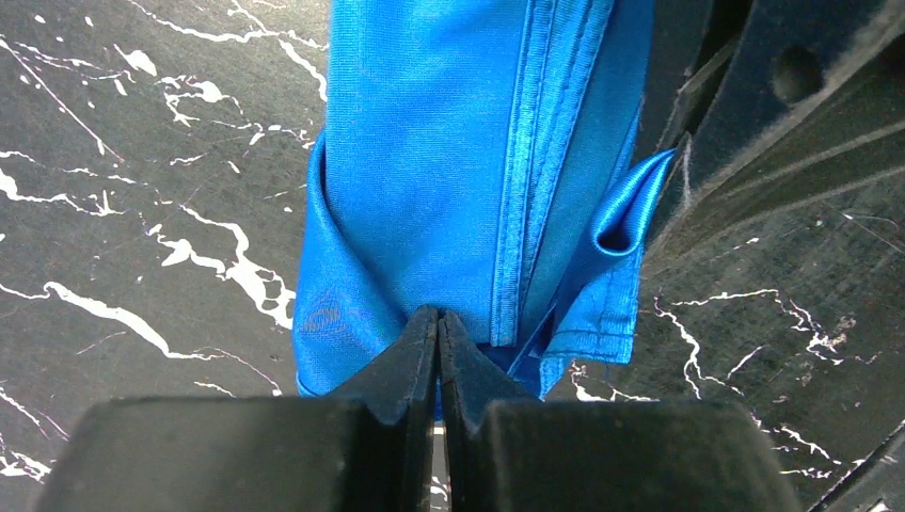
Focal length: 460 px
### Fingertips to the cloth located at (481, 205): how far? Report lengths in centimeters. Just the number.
3.8

